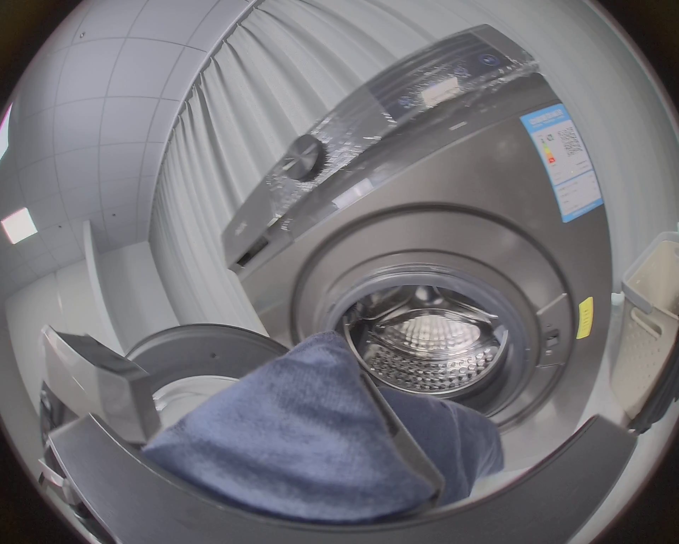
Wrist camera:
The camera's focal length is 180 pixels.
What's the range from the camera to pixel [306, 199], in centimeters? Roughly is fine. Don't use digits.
Twenty-three centimetres
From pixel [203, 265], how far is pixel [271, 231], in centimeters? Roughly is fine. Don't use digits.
One hundred seventy-two centimetres
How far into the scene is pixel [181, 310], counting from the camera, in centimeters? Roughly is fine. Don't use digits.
Two hundred twenty-eight centimetres
